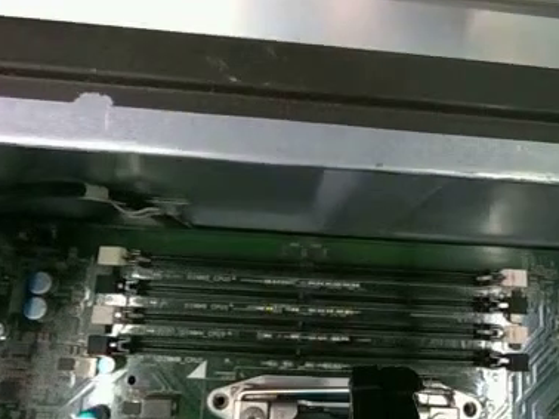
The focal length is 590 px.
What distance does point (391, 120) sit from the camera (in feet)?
0.280

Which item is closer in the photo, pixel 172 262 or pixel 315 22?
pixel 172 262

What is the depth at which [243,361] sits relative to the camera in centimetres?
22.5

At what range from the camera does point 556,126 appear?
8.6cm

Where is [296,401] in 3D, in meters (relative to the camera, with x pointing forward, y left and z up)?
(0.218, -0.007, -0.070)

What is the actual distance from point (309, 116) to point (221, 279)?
15.1 centimetres

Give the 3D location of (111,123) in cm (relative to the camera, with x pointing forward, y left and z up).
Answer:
(8.5, 2.3, 1.2)

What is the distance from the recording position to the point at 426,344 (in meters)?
0.225

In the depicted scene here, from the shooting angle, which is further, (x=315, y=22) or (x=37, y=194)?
(x=315, y=22)

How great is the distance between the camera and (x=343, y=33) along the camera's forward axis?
0.894 feet

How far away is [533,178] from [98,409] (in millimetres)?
184

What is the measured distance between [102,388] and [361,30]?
0.616 ft

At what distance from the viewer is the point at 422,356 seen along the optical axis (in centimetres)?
22.4

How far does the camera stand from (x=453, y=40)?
27.3 centimetres

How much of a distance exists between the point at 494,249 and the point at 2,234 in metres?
0.189

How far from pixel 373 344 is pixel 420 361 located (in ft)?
0.063

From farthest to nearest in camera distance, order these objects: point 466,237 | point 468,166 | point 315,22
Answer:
1. point 315,22
2. point 466,237
3. point 468,166

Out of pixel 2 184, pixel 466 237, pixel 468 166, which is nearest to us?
pixel 468 166

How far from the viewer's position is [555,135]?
86mm

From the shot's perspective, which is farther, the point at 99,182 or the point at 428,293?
the point at 428,293

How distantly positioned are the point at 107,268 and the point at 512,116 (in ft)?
0.539

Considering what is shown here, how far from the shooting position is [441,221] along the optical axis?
0.191m

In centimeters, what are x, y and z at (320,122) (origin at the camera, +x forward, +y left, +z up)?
(8.5, -0.6, 1.3)
